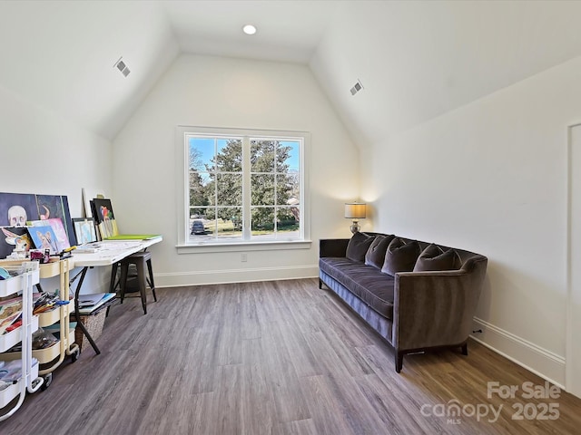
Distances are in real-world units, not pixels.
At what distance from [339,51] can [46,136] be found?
11.3 feet

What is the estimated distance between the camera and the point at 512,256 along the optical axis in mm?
2244

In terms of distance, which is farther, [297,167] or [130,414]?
[297,167]

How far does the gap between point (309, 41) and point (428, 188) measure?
2.60 m

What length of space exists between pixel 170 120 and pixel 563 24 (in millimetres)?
4281

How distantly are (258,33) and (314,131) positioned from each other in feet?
5.37

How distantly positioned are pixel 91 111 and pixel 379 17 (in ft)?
10.9

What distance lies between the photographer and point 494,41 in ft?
6.86

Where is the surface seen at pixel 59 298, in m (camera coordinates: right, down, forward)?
(-1.75, 0.62, 2.08)

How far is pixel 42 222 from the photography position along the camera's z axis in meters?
2.49

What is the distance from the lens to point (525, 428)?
5.08ft

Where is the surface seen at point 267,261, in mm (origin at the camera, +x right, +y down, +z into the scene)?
(-380, 723, 4492)

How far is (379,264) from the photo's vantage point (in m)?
3.33

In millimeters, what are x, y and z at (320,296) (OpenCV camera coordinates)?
(416, 1087, 3744)

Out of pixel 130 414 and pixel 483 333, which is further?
pixel 483 333

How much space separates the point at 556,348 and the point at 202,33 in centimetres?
484

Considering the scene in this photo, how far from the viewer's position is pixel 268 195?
4.59 m

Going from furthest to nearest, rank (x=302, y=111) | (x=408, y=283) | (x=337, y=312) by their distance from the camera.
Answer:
(x=302, y=111)
(x=337, y=312)
(x=408, y=283)

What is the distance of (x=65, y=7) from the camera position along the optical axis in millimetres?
2096

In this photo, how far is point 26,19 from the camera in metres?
1.92

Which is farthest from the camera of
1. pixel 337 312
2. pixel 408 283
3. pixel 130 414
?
pixel 337 312

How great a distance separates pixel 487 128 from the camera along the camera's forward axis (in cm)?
245

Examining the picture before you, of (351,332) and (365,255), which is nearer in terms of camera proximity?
(351,332)
